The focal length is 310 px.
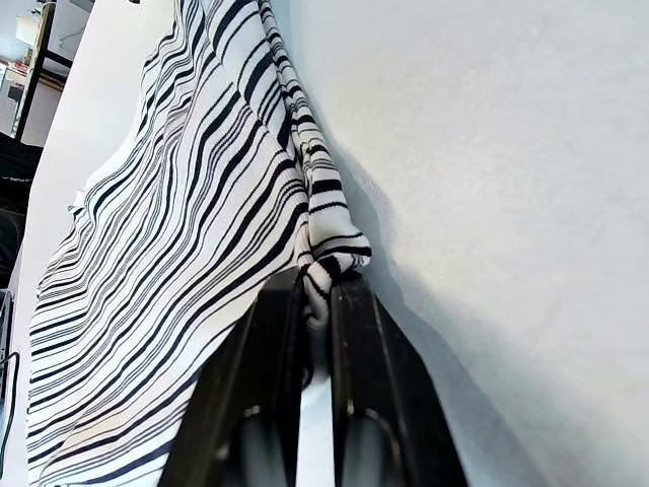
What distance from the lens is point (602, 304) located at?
0.06 metres

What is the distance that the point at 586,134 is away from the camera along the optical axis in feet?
0.23

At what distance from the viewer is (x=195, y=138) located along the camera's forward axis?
0.18 metres

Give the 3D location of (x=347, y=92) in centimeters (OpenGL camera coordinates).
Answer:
(0.8, 6.5, -11.8)

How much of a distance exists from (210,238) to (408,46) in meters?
0.11

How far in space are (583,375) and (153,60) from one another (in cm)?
32.4

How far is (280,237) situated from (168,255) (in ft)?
0.31

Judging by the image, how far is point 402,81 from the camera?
0.10 m

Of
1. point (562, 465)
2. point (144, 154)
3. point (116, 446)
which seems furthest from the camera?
point (144, 154)

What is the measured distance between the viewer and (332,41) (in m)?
0.13

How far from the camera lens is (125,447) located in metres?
0.16

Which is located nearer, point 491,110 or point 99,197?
point 491,110

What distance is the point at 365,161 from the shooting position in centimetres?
10.7

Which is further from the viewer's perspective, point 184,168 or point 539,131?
point 184,168

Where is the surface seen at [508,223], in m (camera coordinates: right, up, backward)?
(0.045, 0.009, -0.077)

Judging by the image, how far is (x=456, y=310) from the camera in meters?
0.08

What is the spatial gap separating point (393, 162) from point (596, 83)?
0.05m

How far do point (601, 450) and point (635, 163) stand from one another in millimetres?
60

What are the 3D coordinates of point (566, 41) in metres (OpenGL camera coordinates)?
(0.060, 0.055, -0.076)

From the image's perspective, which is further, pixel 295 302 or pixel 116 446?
pixel 116 446

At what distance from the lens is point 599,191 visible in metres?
0.07

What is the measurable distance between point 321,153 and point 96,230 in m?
0.24

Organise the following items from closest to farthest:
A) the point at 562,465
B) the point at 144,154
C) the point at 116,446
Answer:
the point at 562,465 < the point at 116,446 < the point at 144,154
